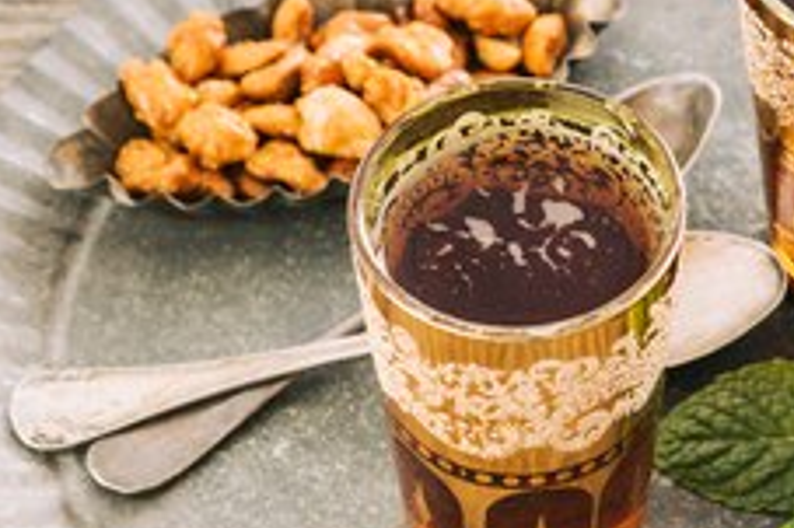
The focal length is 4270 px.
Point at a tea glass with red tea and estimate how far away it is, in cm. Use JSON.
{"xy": [519, 337], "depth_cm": 72.4}
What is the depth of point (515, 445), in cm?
74.5
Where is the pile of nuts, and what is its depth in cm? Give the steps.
Position in the image: (316, 85)
Endpoints: (117, 155), (557, 12)
Size in the image = √((557 - 117)² + (155 - 12)²) = 463 px
True size ≈ 9.2 cm
Distance = focal length · true size / size in the image = 4270 · 9.2 / 463 = 84.8 cm
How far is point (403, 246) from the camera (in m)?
0.760
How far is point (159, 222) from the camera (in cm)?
84.2
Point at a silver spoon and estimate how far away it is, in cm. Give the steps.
Position in the image: (243, 382)
Endpoints: (33, 445), (760, 243)
Size in the image = √((760 - 33)² + (445 - 243)²) = 755 px
True size ≈ 14.2 cm
Distance = focal length · true size / size in the image = 4270 · 14.2 / 755 = 80.3 cm
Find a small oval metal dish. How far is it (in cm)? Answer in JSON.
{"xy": [257, 22], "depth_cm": 86.5}
